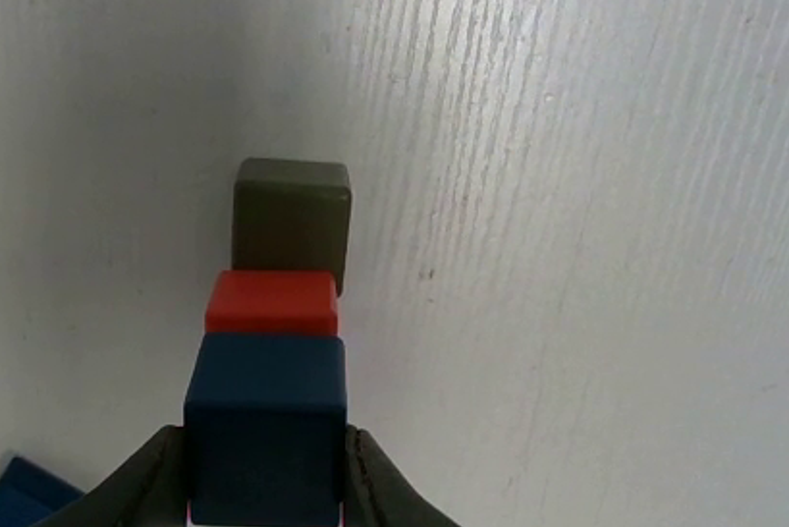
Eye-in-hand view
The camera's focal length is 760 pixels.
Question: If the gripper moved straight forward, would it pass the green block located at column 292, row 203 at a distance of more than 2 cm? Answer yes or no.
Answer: No.

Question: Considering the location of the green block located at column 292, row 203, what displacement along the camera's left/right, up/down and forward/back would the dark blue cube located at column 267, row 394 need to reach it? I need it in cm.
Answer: 0.4 to the right, 4.5 up, 4.2 forward

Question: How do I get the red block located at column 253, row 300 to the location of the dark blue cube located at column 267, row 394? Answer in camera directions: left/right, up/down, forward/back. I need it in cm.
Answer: 0.4 to the right, 2.0 down, 3.2 back

